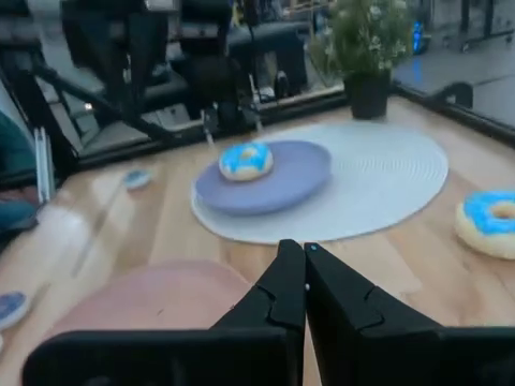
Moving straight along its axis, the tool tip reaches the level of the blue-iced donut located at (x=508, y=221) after 0.178 m.
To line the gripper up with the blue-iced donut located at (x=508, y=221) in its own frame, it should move 0.197 m right and 0.070 m down.
